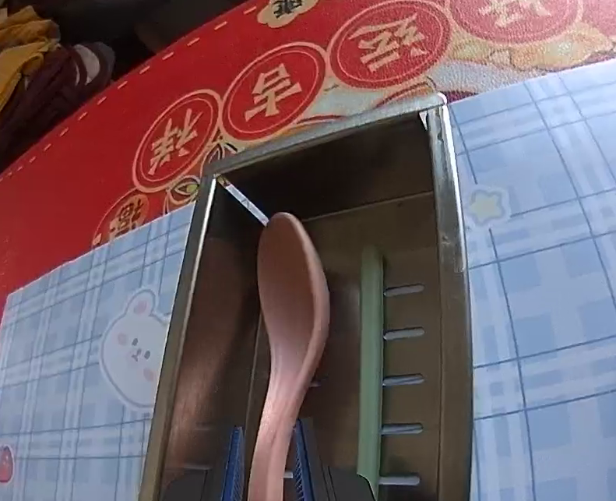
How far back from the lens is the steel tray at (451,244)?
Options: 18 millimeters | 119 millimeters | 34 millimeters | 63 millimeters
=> 119 millimeters
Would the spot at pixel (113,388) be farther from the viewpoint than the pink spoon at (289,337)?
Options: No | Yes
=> Yes
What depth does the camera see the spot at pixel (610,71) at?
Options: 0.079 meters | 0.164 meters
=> 0.164 meters
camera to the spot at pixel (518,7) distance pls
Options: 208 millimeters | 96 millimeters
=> 208 millimeters
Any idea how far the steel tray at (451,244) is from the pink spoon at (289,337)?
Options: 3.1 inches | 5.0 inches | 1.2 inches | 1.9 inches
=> 1.9 inches
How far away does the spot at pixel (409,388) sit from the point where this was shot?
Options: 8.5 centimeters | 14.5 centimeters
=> 14.5 centimeters
